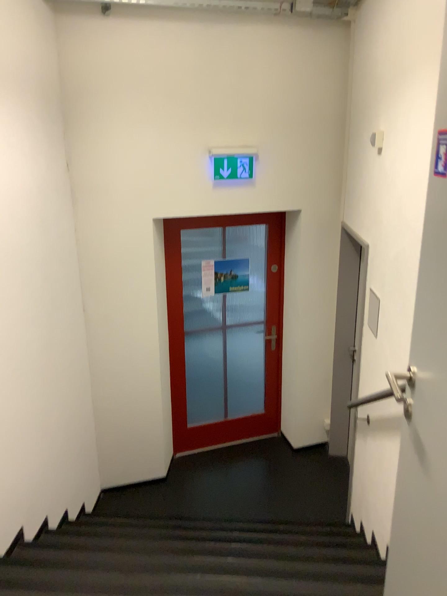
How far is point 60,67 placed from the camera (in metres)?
2.95

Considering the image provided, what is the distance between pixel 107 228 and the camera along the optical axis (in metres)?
3.32

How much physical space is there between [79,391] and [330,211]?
229 centimetres

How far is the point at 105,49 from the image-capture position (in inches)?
119

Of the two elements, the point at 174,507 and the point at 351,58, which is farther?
the point at 174,507

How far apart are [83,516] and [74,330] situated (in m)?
1.22

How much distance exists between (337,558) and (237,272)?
2.29 m

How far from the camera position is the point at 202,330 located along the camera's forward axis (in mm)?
4219

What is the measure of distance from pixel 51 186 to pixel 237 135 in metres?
1.33

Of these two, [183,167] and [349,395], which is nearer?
[183,167]

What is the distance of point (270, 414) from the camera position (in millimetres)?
4492

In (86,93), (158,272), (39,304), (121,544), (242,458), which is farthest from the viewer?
(242,458)

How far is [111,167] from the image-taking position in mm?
3229

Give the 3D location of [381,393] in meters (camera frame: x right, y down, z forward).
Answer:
(0.82, 0.53, 2.55)

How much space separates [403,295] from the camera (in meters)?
2.04

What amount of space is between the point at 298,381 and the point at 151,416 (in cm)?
124

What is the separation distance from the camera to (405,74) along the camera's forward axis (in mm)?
2109

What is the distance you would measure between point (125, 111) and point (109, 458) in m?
2.49

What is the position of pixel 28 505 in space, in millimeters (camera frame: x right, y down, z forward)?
(-1010, 1110, 2562)

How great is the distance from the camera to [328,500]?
3.63 meters

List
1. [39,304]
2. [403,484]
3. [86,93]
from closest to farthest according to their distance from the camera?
[403,484] → [39,304] → [86,93]

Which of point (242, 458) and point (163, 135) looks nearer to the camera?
point (163, 135)

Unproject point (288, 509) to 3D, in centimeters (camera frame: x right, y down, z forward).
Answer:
(47, 157, 354)
